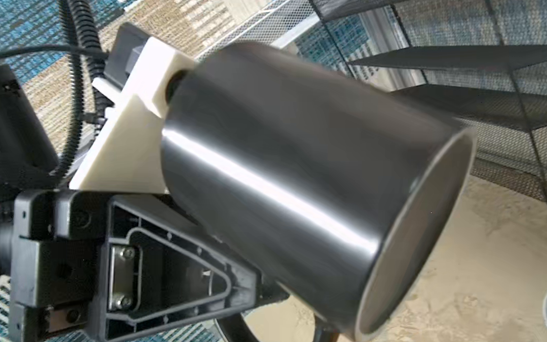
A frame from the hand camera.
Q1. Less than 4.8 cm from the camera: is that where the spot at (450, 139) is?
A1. Nope.

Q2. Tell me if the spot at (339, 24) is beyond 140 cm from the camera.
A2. Nope.

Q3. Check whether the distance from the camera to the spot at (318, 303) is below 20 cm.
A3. Yep.

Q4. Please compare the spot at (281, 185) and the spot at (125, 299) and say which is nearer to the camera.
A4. spot at (281, 185)

